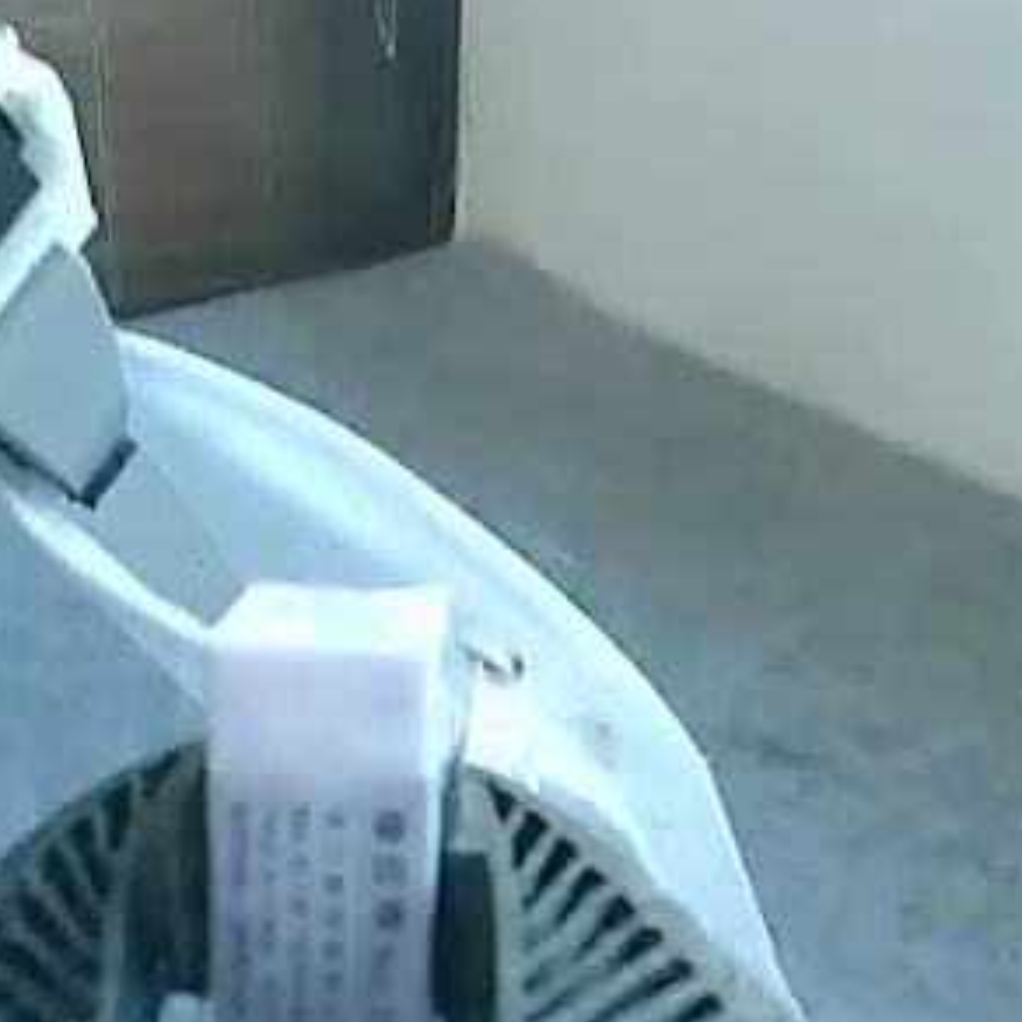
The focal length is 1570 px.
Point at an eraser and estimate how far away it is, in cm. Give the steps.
Location: (327, 932)
Edge pixels: (211, 959), (432, 959)
Apparent size = 432 - 211 = 221 px
Actual size ≈ 1.6 cm
Depth = focal length * actual size / apparent size = 1570 * 1.6 / 221 = 11.4 cm
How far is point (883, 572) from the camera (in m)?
0.558
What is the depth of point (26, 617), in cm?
51.8
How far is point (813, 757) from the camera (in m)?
0.460
